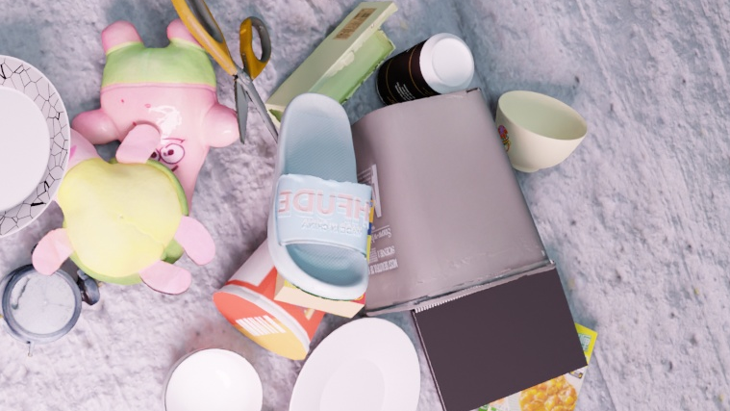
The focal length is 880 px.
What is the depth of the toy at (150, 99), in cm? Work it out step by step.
Edges: (101, 46), (238, 130)
Real size ≈ 17.5 cm
Apparent size = √((238 − 101)² + (130 − 46)²) = 161 px
Distance from the camera = focal length × real size / apparent size = 880 × 17.5 / 161 = 95.7 cm
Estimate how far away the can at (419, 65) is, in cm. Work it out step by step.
Edges: (376, 76), (473, 57)
Real size ≈ 11.9 cm
Apparent size = √((473 − 376)² + (76 − 57)²) = 99 px
Distance from the camera = focal length × real size / apparent size = 880 × 11.9 / 99 = 105.8 cm
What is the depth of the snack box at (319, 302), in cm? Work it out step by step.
Edges: (275, 296), (371, 245)
Real size ≈ 11.8 cm
Apparent size = √((371 − 275)² + (296 − 245)²) = 109 px
Distance from the camera = focal length × real size / apparent size = 880 × 11.8 / 109 = 95.3 cm
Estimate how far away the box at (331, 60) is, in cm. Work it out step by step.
Edges: (394, 3), (280, 120)
Real size ≈ 19.7 cm
Apparent size = √((394 − 280)² + (120 − 3)²) = 163 px
Distance from the camera = focal length × real size / apparent size = 880 × 19.7 / 163 = 106.4 cm
